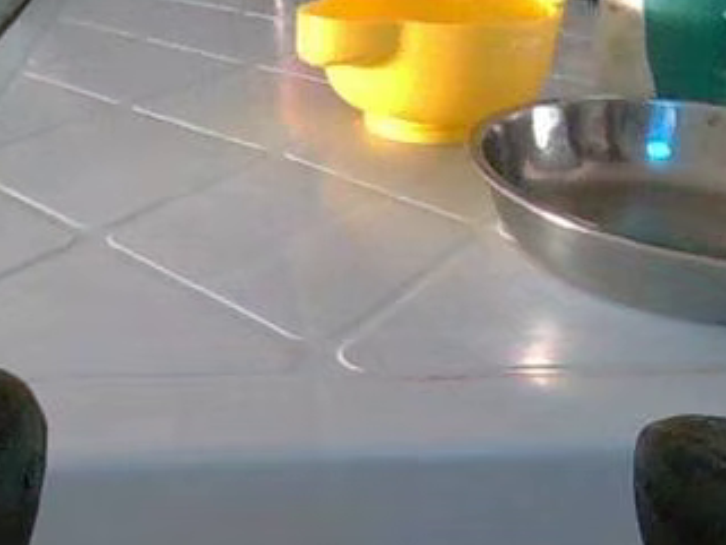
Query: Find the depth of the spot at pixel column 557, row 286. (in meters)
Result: 0.308 m
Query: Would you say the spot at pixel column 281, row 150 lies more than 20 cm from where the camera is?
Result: yes
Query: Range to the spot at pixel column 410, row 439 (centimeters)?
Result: 22.4 cm
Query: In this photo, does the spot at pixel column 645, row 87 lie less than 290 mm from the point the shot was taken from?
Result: no
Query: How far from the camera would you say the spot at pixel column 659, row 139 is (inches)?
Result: 15.7 in
